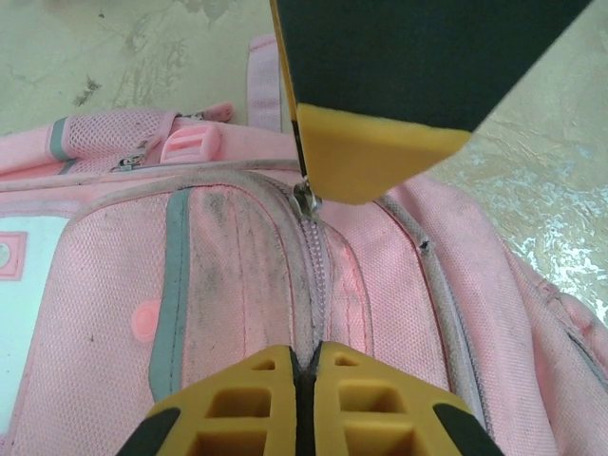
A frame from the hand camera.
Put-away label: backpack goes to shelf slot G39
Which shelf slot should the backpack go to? The backpack should go to shelf slot G39.
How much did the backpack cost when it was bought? The photo can't show what the backpack cost.
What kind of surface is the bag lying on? It is lying on a smooth, pale, worn-looking surface with some dark marks and shiny patches.
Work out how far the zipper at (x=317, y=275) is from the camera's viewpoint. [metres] 0.099
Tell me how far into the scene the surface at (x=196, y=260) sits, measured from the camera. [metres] 0.126
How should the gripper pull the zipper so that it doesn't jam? Grip the pull tab firmly and draw it slowly along the line of the teeth, keeping the fabric taut and clear of them.
